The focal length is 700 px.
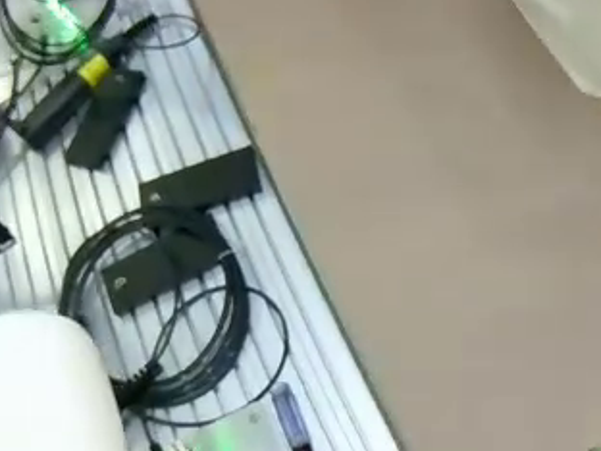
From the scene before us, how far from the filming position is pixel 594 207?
564 mm

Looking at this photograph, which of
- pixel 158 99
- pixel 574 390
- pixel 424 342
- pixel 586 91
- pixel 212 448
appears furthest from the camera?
pixel 158 99

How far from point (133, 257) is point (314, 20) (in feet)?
1.109

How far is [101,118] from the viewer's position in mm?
907

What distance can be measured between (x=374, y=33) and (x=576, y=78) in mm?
209

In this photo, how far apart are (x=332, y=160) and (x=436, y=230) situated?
4.72 inches

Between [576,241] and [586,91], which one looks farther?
[586,91]

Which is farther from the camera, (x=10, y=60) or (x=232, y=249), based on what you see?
(x=10, y=60)

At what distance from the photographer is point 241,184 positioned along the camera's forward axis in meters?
0.815

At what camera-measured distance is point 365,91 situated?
26.21 inches

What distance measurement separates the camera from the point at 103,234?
2.683ft

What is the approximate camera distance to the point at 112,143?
896 millimetres

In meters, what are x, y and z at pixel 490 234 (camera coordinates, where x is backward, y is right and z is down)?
(-0.577, 0.161, 0.007)

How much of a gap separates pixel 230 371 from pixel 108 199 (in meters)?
0.284

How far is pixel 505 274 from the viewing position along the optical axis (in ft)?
1.833

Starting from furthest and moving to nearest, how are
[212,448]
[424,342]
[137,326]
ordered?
[137,326] > [212,448] > [424,342]

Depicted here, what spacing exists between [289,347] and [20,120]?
0.534 metres

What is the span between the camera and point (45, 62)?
0.929 meters

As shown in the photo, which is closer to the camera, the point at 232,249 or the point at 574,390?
the point at 574,390

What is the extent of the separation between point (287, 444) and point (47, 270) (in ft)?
1.266

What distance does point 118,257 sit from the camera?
811 mm

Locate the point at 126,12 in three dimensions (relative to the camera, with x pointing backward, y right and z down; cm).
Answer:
(-99.7, -26.7, -31.8)

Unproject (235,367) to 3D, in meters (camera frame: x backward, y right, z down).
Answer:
(-0.737, -0.071, 0.150)
